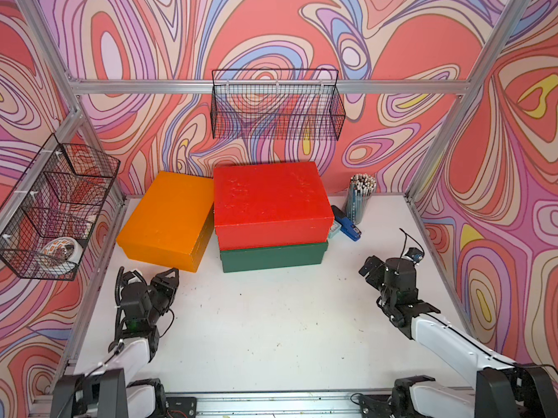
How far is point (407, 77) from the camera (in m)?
0.922
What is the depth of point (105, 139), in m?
1.059
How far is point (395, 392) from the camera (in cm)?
68.1
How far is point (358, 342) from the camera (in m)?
0.865
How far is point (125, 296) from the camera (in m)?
0.675
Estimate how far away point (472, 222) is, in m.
0.920
